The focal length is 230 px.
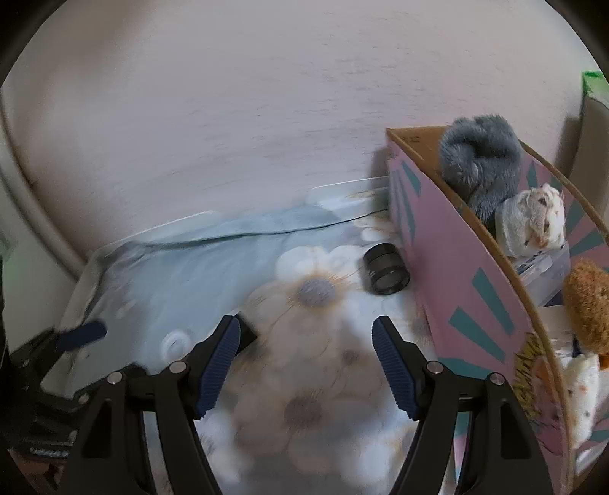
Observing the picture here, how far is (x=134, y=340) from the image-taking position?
0.19m

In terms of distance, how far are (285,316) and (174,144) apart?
0.664ft

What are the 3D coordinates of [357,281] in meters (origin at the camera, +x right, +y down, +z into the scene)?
(0.044, 0.020, 0.200)

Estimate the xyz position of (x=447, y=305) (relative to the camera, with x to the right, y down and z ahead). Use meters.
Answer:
(0.098, 0.033, 0.139)

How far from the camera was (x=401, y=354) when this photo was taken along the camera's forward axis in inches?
3.24

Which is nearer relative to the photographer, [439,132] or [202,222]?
[439,132]

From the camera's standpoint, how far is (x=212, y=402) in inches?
2.66

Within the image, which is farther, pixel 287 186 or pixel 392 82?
pixel 287 186

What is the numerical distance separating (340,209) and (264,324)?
0.14 m

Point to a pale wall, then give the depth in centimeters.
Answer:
(267, 95), 17.3 centimeters

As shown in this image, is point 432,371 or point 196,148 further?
point 196,148

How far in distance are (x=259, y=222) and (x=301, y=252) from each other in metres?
0.07

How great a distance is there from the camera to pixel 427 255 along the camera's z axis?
16.9cm

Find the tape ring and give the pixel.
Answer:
[175,343]

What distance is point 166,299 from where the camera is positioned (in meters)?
0.23

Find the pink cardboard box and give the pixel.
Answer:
(457, 274)

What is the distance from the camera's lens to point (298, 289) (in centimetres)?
20.5

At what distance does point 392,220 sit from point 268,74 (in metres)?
0.19

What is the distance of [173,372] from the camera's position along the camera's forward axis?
2.62 inches

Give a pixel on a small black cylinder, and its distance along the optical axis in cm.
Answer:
[385, 269], 17.9 cm

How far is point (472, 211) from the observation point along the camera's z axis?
10.1 cm

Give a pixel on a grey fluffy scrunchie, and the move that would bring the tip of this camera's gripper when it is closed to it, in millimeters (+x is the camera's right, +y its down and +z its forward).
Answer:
(480, 164), offset (101, -91, -28)
